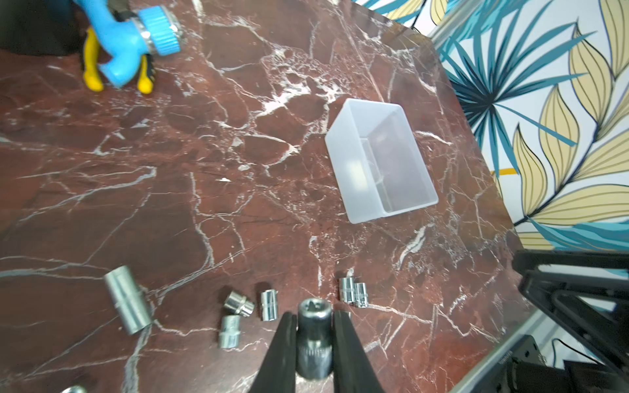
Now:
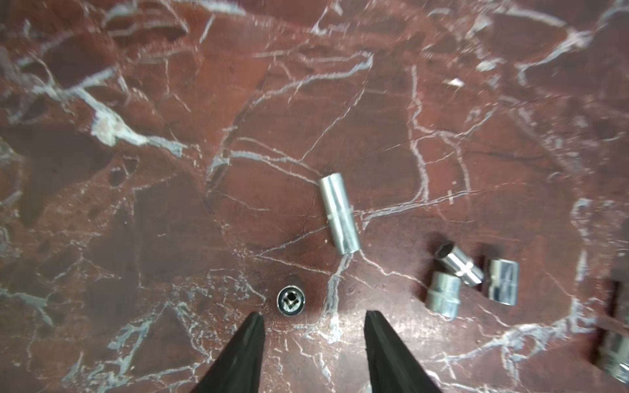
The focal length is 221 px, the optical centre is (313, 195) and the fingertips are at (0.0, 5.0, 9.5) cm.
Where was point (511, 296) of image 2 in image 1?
[274, 313]
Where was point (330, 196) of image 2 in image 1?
[115, 287]
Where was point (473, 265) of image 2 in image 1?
[245, 302]
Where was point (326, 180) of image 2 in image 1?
[110, 275]
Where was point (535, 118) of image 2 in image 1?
[279, 195]
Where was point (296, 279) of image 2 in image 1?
[85, 379]
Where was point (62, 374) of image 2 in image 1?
out of view
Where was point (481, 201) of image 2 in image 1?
[253, 254]
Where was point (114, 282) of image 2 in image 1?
out of view
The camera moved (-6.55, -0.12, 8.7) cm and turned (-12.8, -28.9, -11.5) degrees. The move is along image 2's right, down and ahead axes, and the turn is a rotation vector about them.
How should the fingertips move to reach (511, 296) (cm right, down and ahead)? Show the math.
Same point in image 1: (274, 313)
Lens distortion: small
Corrected for the turn = (274, 313) rotated by (12.8, 28.9, 11.5) degrees = (370, 258)
Parallax in x = 370 - 511 = -141 px
Pixels from centre = 370 - 313 = 57 px
Depth = (focal length * move right - pixels from centre * move ahead) / parallax = (221 * (-6.55) - 57 * 8.7) / (-141) = (-1447.55 - 495.9) / (-141) = -1943.45 / (-141) = 13.8 cm
Right of the camera ≈ 12.4 cm
Down from the camera ≈ 5.9 cm
Offset = (right, down, depth) - fingertips = (12.4, 5.9, 13.8) - (0.0, 5.0, 9.5) = (12.4, 0.9, 4.3) cm
Is that point where the fingertips would close? no
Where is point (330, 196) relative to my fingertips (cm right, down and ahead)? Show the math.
Same point in image 1: (115, 287)
Lens distortion: small
Corrected for the turn = (115, 287) rotated by (12.8, 28.9, 11.5) degrees = (260, 198)
Parallax in x = 260 - 330 = -70 px
Pixels from centre = 260 - 313 = -53 px
Depth = (focal length * move right - pixels from centre * move ahead) / parallax = (221 * (-6.55) - (-53) * 8.7) / (-70) = (-1447.55 - (-461.1)) / (-70) = -986.45 / (-70) = 14.1 cm
Right of the camera = (x - centre x) * depth / focal length = (330 - 313) * 14.1 / 221 = 1.1 cm
Down from the camera = (y - centre y) * depth / focal length = (196 - 195) * 14.1 / 221 = 0.1 cm
Offset = (right, down, depth) - fingertips = (1.1, 0.1, 14.1) - (0.0, 5.0, 9.5) = (1.1, -4.9, 4.6) cm
Is that point where the fingertips would close? no
